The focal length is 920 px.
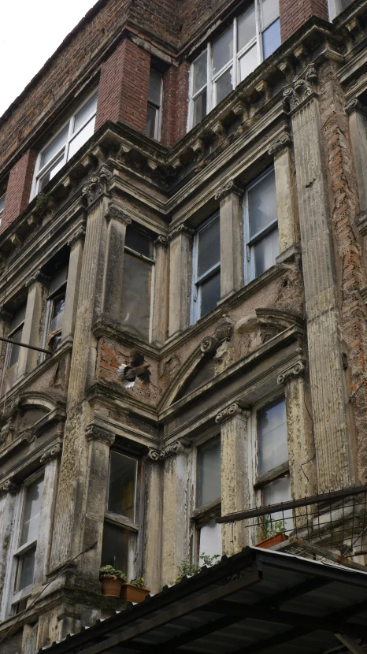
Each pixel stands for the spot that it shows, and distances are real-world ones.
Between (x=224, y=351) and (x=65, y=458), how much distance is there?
2.53 metres

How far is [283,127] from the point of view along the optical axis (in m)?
13.1

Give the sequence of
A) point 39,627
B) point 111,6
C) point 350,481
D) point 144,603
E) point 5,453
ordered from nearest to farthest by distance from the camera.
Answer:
point 144,603, point 350,481, point 39,627, point 5,453, point 111,6

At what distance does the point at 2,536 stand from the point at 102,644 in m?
5.66

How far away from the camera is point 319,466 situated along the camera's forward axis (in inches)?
380

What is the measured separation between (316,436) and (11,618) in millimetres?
4825

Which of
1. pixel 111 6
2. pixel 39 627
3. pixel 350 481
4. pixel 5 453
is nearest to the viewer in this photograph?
pixel 350 481

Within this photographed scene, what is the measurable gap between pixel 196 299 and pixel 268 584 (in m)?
7.17

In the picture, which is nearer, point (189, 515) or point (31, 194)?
point (189, 515)

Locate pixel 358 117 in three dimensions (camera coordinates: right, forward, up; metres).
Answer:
(2.32, 12.17, 2.77)

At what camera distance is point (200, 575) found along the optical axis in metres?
7.18

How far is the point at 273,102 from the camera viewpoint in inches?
532

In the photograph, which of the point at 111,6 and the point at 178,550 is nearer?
the point at 178,550

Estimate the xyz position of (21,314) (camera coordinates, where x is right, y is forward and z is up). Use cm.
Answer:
(-297, 1686, 22)

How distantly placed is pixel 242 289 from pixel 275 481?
2.84m

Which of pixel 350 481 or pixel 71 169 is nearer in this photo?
pixel 350 481

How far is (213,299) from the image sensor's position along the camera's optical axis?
13601 millimetres

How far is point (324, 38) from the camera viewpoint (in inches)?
513

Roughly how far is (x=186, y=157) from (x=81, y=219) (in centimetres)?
200

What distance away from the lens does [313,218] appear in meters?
11.5

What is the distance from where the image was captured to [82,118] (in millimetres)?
18018

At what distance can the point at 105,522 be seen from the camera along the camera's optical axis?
38.8 feet

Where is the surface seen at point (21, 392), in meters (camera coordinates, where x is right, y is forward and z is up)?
(-2.52, 14.30, -1.02)
